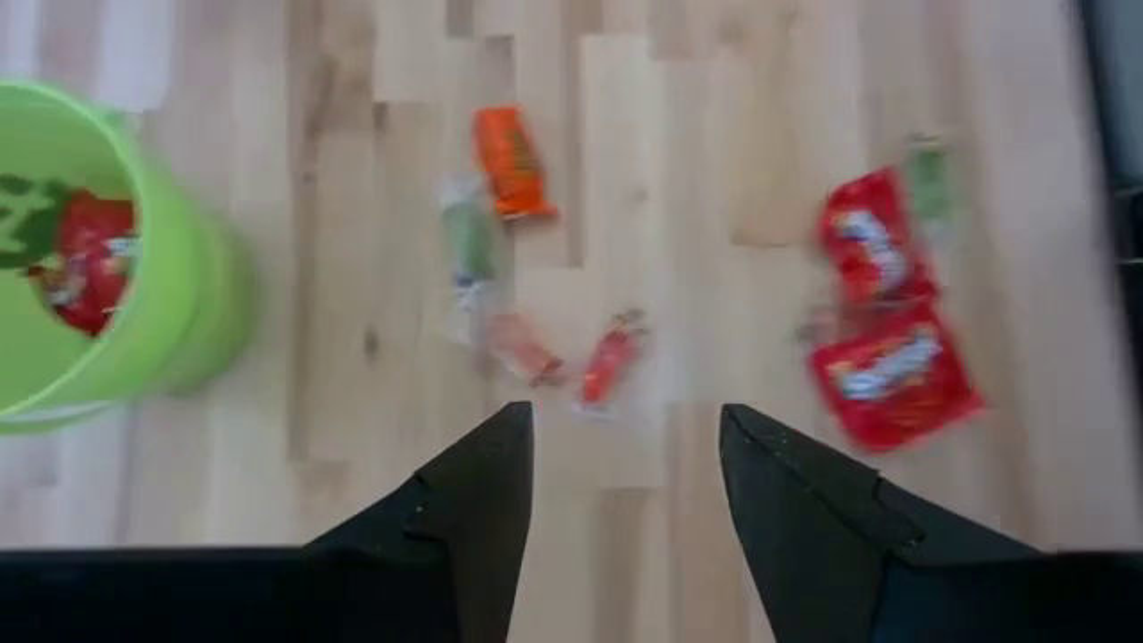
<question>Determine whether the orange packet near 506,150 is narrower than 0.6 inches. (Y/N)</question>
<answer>N</answer>
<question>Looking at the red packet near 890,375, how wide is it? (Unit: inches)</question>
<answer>3.2 inches</answer>
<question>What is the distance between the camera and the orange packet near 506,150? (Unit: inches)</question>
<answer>13.4 inches</answer>
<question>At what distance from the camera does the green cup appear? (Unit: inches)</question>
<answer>10.2 inches</answer>
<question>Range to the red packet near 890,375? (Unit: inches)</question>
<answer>12.9 inches</answer>
